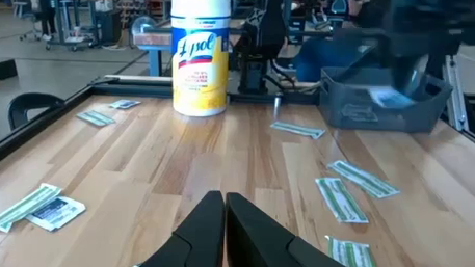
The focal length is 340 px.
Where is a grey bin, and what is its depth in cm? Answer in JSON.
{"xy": [383, 102], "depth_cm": 56.0}
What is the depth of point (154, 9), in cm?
472.2
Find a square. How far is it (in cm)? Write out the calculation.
Location: (41, 209)
Opposite edges: (37, 226), (76, 201)
Size in the image = sqrt((76 - 37)^2 + (226 - 201)^2) = 46 px
Physical size: about 4.9 cm
Depth = focal length * physical size / size in the image = 340 * 4.9 / 46 = 36.2 cm
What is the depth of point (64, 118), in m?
0.630
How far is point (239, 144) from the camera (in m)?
0.539
